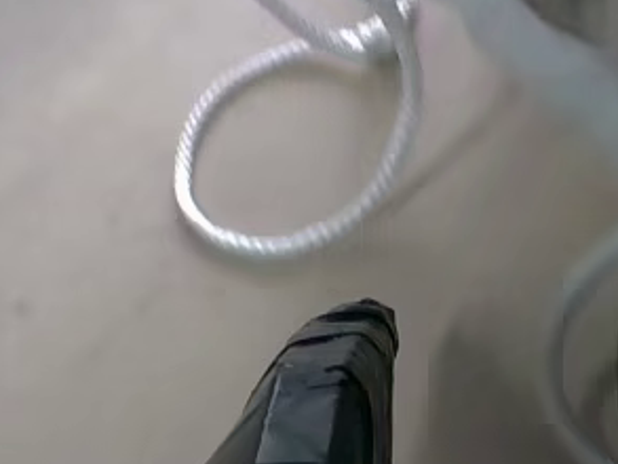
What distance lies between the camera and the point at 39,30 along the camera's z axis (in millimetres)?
177

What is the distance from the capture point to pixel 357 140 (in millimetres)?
138

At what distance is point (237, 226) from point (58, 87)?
0.053 m

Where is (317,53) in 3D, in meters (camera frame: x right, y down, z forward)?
(0.002, -0.031, 0.149)

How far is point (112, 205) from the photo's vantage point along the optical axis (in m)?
0.146

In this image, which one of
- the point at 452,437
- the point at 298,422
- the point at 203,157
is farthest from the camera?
the point at 203,157

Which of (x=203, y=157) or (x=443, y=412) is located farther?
(x=203, y=157)

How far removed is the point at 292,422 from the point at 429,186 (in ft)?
0.219

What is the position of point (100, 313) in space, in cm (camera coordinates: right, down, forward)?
(-3.2, 1.3, 13.5)

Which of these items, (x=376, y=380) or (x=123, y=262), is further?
(x=123, y=262)

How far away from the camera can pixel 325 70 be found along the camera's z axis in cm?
14.7

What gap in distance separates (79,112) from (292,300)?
0.061 metres

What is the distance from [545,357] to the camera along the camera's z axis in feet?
0.342

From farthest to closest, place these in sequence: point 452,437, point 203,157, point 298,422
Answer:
point 203,157
point 452,437
point 298,422

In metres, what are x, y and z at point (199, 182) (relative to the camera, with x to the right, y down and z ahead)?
(-0.018, -0.008, 0.143)

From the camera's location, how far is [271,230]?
134mm

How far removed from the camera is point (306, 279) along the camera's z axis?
12.8 centimetres

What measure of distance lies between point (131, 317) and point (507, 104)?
0.068m

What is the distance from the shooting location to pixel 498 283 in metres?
0.115

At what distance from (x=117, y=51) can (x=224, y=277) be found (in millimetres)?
58

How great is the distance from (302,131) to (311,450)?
83 mm

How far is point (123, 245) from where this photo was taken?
14.1 cm

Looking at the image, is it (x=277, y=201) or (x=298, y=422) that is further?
(x=277, y=201)
